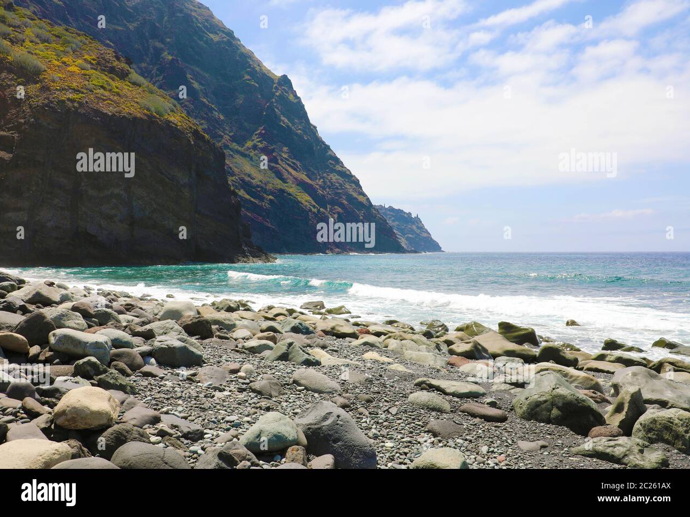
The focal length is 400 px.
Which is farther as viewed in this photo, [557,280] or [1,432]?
[557,280]

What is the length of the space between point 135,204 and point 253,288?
28.5m

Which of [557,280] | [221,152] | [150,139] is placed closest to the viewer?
[557,280]

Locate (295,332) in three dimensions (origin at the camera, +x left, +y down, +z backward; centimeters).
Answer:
(142, 211, -1141)

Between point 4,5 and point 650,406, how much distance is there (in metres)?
78.4

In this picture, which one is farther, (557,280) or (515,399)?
(557,280)

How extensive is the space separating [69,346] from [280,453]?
3.59 metres

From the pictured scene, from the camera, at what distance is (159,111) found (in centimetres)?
5501

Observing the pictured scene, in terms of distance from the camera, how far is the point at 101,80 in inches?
2002

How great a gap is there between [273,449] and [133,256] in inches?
1946

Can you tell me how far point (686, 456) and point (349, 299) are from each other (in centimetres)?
1934

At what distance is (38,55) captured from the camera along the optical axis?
46.9 m

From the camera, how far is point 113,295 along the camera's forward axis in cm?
1500

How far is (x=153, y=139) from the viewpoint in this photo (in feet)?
168

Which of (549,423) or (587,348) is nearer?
(549,423)

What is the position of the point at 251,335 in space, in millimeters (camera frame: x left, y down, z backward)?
(2315, 1890, -9925)

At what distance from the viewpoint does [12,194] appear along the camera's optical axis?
39.4 meters

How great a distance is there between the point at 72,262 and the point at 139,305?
1455 inches

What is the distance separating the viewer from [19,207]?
130 ft

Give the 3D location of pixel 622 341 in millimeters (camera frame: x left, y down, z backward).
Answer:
(-9426, 2824, -13650)

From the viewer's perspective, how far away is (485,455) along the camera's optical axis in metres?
4.61

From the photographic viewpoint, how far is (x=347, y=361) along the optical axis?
798cm
